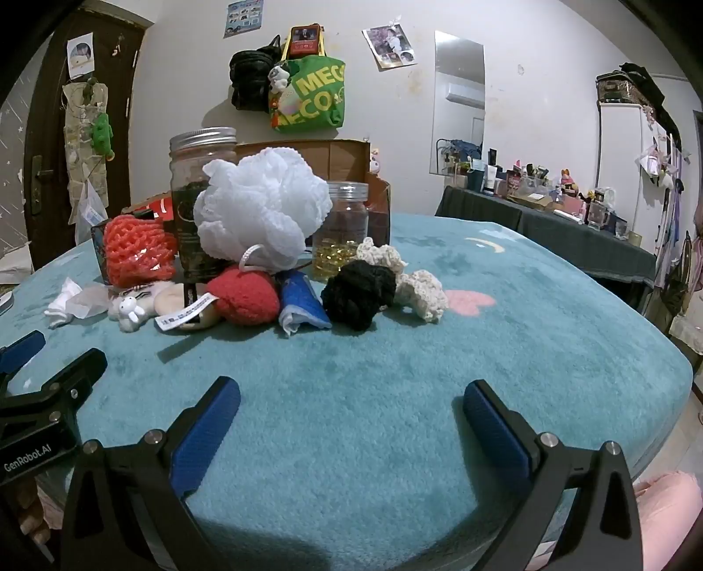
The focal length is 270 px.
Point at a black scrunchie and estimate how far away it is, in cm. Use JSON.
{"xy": [352, 296], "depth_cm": 14.4}
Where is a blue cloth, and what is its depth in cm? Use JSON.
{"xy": [350, 458], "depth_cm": 8.5}
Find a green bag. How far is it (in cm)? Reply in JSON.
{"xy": [311, 103], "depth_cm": 90.5}
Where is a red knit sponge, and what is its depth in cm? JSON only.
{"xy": [140, 252], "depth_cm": 15.8}
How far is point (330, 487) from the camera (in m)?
0.07
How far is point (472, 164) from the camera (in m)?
1.08
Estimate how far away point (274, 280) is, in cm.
16.3
